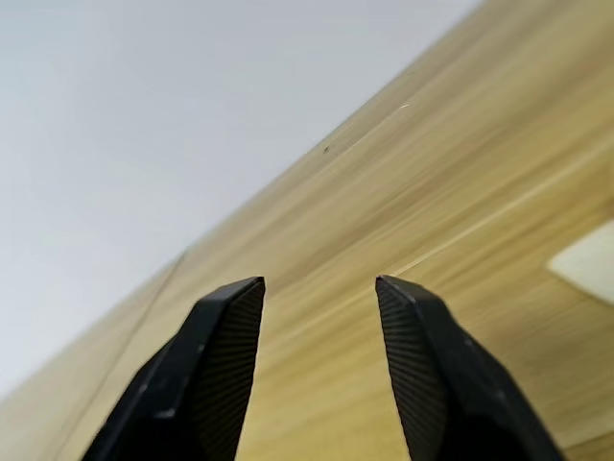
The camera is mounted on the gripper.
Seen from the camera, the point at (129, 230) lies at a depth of 57.5 centimetres.
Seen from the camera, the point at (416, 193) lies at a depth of 24.7 centimetres.
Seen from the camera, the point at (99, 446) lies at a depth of 4.9 centimetres.
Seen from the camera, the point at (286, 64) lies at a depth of 45.5 centimetres.
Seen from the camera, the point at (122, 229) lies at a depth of 57.2 centimetres.
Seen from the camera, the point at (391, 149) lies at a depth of 33.8 centimetres.
